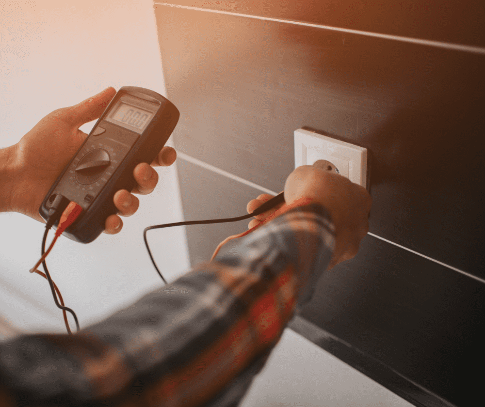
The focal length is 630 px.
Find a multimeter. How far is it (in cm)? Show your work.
Location: (111, 157)
Edges: (63, 233), (158, 94)
Size in the image = √((158 - 63)² + (233 - 94)²) = 168 px
Physical size ≈ 16.6 cm
Depth = focal length × physical size / size in the image = 630 × 16.6 / 168 = 62.2 cm
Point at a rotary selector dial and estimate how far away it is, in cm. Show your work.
Location: (92, 166)
Edges: (78, 182), (106, 151)
Size in the image = √((106 - 78)² + (182 - 151)²) = 42 px
Physical size ≈ 4.1 cm
Depth = focal length × physical size / size in the image = 630 × 4.1 / 42 = 61.5 cm
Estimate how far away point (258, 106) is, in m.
0.607
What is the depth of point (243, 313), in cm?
41.7
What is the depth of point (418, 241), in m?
0.555
